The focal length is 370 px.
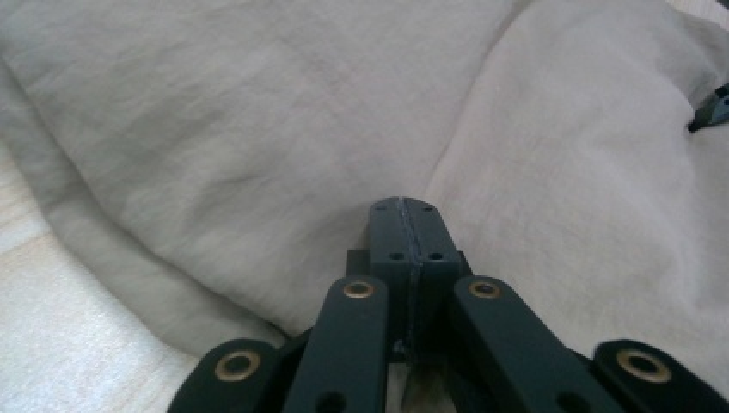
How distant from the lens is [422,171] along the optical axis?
0.140 metres

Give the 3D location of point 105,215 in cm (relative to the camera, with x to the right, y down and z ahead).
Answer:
(-6.7, 0.2, 9.6)

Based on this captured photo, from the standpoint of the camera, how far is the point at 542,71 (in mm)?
190

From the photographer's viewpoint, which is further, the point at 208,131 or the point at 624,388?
the point at 208,131

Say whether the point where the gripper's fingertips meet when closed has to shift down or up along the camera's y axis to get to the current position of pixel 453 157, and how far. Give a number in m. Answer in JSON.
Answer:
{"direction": "up", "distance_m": 0.028}

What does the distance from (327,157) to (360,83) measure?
39 mm

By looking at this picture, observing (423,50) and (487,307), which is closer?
(487,307)

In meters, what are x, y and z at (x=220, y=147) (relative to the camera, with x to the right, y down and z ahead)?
(-0.039, -0.016, 0.102)

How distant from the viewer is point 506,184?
15.6 centimetres

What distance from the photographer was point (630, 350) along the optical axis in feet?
0.192

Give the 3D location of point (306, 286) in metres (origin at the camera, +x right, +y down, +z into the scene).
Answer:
(-0.015, 0.021, 0.098)

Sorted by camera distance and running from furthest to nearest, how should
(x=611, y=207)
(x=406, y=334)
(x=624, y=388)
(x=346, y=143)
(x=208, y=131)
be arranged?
1. (x=611, y=207)
2. (x=346, y=143)
3. (x=208, y=131)
4. (x=406, y=334)
5. (x=624, y=388)

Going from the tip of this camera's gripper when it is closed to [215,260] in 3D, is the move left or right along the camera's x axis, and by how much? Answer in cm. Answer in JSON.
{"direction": "left", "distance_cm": 4.7}

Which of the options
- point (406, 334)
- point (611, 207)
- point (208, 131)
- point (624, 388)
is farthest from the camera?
point (611, 207)

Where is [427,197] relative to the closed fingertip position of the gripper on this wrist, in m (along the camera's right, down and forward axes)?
(0.013, -0.011, 0.022)

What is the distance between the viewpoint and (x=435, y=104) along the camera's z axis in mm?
160

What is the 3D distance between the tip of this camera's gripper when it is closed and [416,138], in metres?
0.047

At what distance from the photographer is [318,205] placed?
0.110 metres

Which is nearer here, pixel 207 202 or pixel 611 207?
pixel 207 202

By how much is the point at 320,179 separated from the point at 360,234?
0.82 inches

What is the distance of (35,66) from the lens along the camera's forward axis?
9.7 cm

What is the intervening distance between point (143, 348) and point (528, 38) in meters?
0.216

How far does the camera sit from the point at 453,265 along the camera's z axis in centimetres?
7.7

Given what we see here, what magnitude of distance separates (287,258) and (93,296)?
0.155 ft

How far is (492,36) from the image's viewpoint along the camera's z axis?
18.6 cm

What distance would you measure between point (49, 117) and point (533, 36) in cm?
21.2

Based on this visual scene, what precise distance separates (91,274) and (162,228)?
20mm
